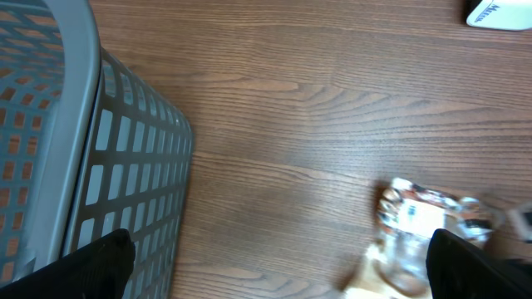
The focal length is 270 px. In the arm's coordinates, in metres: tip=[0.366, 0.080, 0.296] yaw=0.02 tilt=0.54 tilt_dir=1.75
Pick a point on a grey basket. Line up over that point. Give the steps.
Grey basket: pixel (96, 139)
Where the gripper would land: (285, 189)
Gap right in the picture ≈ -0.111 m
Gap up in the picture ≈ 0.045 m
Picture right, in the arm's axes = (cos(yaw), sin(yaw)) = (cos(0.02), sin(0.02)) = (1.000, 0.020)
Picture up, in the arm's axes = (-sin(yaw), cos(yaw)) = (-0.020, 1.000)
Move = gap right * picture right + gap up * picture up = -0.111 * (1.000, 0.020) + 0.045 * (-0.020, 1.000) = (-0.112, 0.043) m
Target = tip + move = (0.366, 0.080) + (-0.112, 0.043) = (0.254, 0.123) m
Distance to move = sqrt((-0.112)^2 + 0.043^2) = 0.120 m
Lined up before moving (within 0.02 m)? 0.120 >= 0.02, so no
